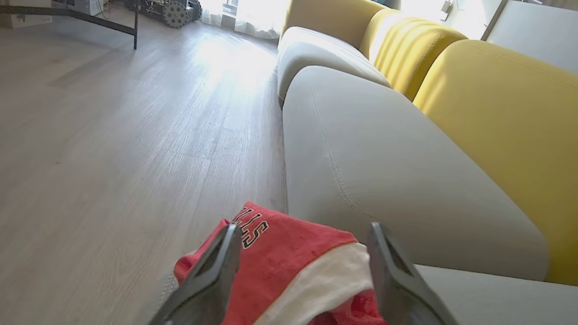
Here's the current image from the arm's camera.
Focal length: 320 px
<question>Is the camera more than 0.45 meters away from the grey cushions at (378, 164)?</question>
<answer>Yes</answer>
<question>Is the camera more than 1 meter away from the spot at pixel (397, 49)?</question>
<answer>Yes</answer>
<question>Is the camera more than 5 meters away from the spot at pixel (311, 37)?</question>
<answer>No</answer>
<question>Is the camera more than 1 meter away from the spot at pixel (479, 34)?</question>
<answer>Yes</answer>
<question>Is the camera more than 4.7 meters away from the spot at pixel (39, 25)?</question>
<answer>No</answer>
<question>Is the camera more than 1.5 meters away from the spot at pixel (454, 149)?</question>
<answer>No</answer>
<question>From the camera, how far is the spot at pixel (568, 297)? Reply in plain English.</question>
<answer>Its depth is about 0.52 meters.</answer>
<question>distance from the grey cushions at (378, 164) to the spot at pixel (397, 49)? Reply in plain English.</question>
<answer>Straight line: 1.44 meters.</answer>
